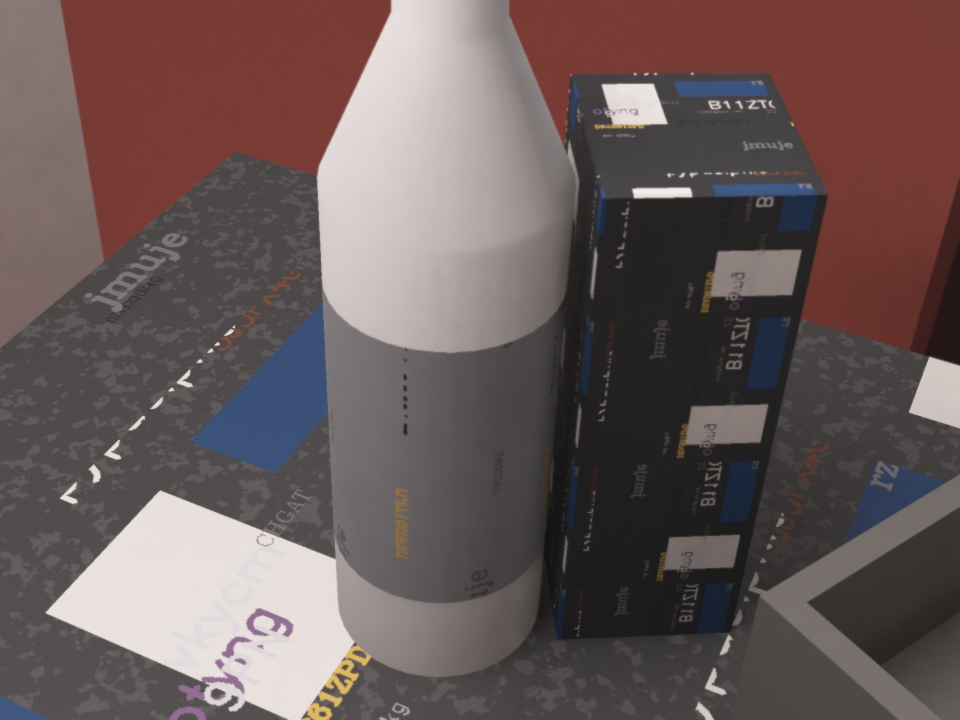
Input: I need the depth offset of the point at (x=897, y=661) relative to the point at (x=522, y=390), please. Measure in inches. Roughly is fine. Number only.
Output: 3
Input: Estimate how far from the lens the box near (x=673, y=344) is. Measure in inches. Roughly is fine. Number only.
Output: 17
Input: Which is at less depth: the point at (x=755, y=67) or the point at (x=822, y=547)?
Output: point at (x=822, y=547)
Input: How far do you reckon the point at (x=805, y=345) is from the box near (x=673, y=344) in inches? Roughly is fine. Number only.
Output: 10
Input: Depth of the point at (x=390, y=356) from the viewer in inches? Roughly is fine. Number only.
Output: 16
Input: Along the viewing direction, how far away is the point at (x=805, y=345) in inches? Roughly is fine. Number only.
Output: 26
